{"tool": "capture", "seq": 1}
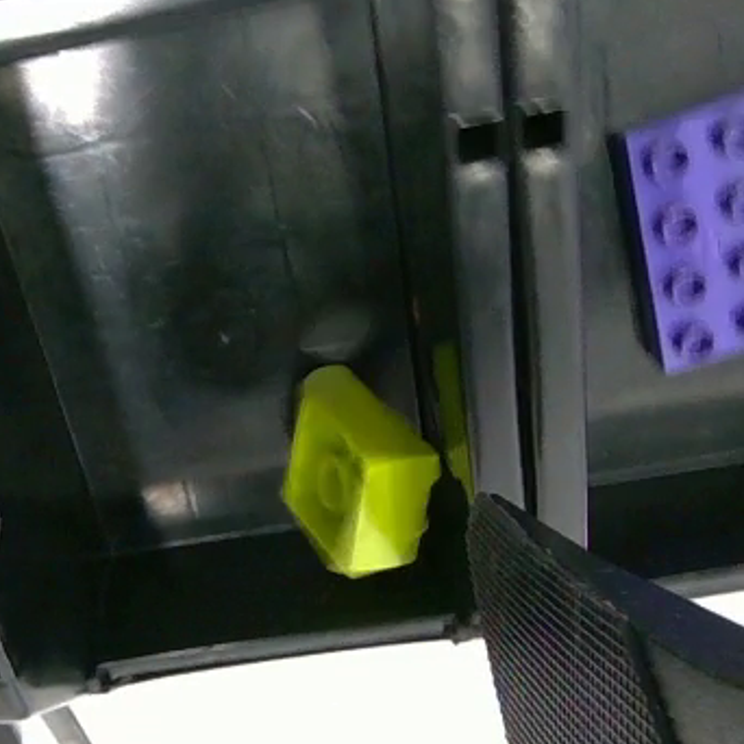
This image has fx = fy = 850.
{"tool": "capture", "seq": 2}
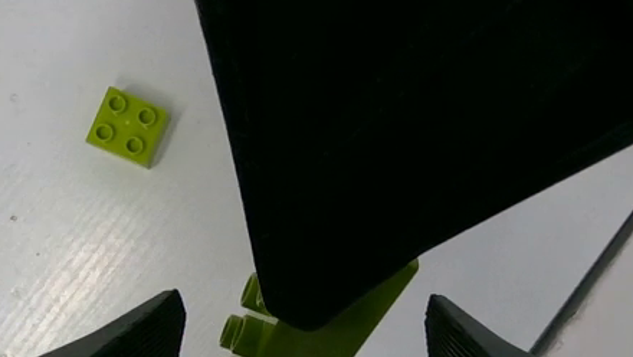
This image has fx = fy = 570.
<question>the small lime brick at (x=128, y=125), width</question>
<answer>Approx. 1.4 inches.</answer>
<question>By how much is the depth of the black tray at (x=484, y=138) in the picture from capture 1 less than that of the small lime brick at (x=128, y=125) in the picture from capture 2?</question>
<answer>6.2 inches.</answer>
